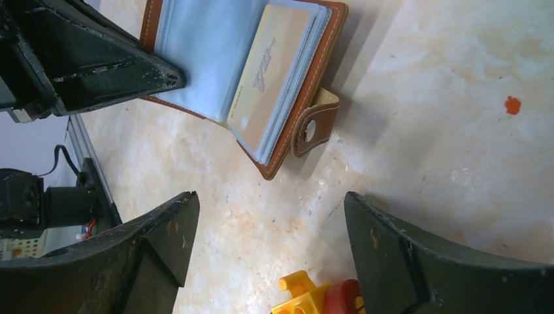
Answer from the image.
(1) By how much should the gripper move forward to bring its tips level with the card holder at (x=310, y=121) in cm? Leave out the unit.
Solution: 3.2
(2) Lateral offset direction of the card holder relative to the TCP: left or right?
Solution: right
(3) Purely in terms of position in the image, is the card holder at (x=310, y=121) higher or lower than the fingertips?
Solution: higher
